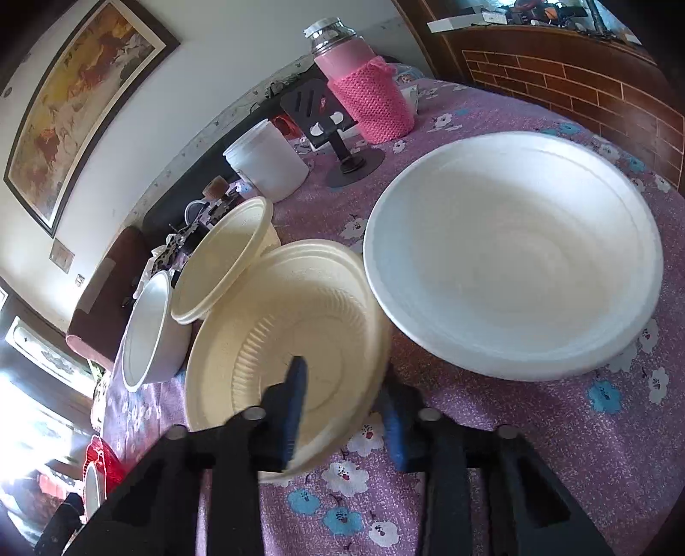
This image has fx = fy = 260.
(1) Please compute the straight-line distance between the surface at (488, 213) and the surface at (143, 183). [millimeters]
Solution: 1974 millimeters
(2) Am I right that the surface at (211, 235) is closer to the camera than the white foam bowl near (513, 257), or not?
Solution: No
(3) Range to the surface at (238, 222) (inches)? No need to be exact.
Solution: 11 inches
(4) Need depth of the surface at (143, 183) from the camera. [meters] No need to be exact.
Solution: 1.31 meters
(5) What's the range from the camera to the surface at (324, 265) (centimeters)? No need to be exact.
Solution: 16 centimeters
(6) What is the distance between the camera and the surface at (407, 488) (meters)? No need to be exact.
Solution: 0.11 meters
